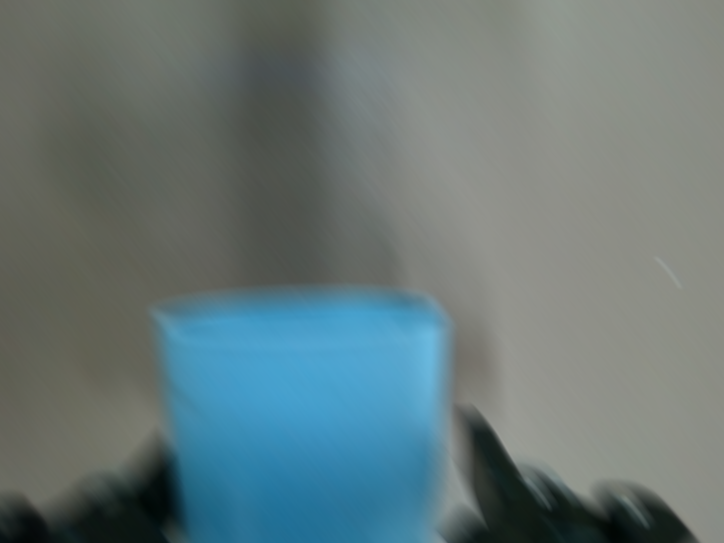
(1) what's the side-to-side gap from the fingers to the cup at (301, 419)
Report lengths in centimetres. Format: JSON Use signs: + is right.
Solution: {"right_cm": -0.4}
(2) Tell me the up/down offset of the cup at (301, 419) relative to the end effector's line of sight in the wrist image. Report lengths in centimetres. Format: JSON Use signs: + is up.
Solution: {"up_cm": 3.6}
